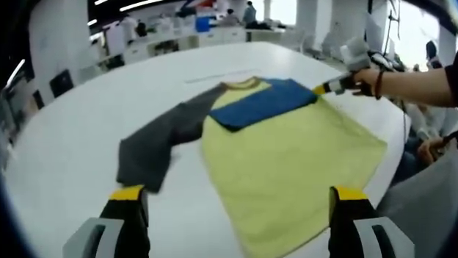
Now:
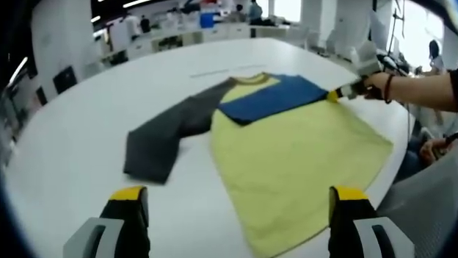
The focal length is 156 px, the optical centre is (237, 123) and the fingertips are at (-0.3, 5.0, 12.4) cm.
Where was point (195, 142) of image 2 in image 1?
[187, 150]
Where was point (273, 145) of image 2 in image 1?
[264, 151]
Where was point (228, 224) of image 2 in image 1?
[223, 230]
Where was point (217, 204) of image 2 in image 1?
[211, 211]
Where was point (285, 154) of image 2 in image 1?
[277, 159]
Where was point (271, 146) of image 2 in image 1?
[262, 152]
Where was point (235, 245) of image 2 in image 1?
[230, 251]
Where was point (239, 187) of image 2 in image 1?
[233, 193]
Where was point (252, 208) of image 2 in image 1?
[247, 214]
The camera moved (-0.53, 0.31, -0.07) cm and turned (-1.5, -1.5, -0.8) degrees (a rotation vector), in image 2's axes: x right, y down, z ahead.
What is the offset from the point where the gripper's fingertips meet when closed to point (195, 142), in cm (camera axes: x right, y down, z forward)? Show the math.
In image 1: (187, 150)
Lens distortion: small
With the camera's turn undone = (187, 150) rotated by (1.5, 1.5, 0.8) degrees = (191, 145)
Shift in x = 191 − 195 = -4 px, too small to triangulate
Depth ≈ 27.6 cm
Right of the camera = (x − centre x) × depth / focal length = (195 − 237) × 27.6 / 156 = -7.4 cm
Down from the camera = (y − centre y) × depth / focal length = (142 − 123) × 27.6 / 156 = 3.4 cm
Offset = (right, down, depth) − fingertips = (-7.4, 3.4, 27.6) − (-0.3, 5.0, 12.4) = (-7.1, -1.6, 15.2) cm
Between the fingers? no
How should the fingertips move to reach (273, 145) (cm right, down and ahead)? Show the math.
In image 1: (264, 151)
Lens distortion: small
With the camera's turn undone = (264, 151) rotated by (1.5, 1.5, 0.8) degrees = (268, 147)
Shift in x = 268 − 273 = -5 px, too small to triangulate
Depth ≈ 26.4 cm
Right of the camera ≈ 6.3 cm
Down from the camera ≈ 3.8 cm
Offset = (right, down, depth) − fingertips = (6.3, 3.8, 26.4) − (-0.3, 5.0, 12.4) = (6.6, -1.2, 14.0) cm
Between the fingers? no
